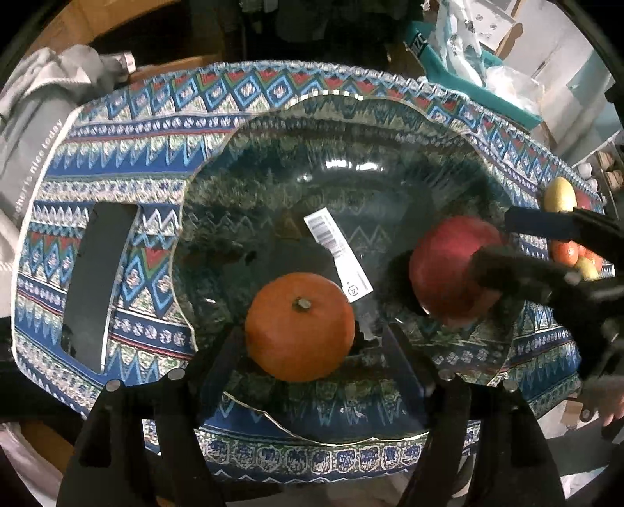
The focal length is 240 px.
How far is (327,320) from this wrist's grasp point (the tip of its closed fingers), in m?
0.019

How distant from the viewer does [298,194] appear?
0.619ft

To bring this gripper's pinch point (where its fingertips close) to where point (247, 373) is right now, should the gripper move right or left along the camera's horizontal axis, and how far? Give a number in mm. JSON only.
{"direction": "left", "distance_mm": 41}

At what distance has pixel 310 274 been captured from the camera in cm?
13.1

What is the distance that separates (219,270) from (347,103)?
16.8cm

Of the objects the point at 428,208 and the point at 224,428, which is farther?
the point at 428,208

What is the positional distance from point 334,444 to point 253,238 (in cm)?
15.2

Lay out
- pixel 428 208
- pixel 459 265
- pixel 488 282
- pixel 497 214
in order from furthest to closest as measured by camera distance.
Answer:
pixel 428 208 → pixel 497 214 → pixel 459 265 → pixel 488 282

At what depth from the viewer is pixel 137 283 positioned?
0.166 m

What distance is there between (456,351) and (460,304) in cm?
7.4

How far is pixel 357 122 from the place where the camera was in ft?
0.574

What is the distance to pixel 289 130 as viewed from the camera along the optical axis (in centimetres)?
17.2

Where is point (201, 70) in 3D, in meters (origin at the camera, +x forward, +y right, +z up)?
(0.191, -0.129, 0.227)

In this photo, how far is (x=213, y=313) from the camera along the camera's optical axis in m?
0.153

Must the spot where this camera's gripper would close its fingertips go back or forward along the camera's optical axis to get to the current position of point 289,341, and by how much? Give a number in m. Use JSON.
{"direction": "back", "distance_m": 0.020}

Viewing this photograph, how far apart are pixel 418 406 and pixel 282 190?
0.174 metres

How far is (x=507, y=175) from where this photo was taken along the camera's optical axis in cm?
19.9

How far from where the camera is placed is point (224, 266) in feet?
0.567

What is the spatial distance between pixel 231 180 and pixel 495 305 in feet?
0.793

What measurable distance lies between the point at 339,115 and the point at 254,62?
14.0cm

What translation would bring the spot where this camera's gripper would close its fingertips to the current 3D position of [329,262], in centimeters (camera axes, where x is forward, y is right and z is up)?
(4.7, 1.4, 3.5)

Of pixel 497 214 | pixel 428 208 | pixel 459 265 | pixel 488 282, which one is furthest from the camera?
pixel 428 208

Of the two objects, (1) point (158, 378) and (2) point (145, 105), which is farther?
(2) point (145, 105)

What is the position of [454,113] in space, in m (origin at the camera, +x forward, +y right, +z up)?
(0.197, 0.164, 0.171)

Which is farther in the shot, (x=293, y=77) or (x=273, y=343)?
(x=293, y=77)

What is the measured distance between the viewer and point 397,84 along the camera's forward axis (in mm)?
209

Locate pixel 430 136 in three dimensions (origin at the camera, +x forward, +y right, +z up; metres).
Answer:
(0.159, 0.098, 0.104)
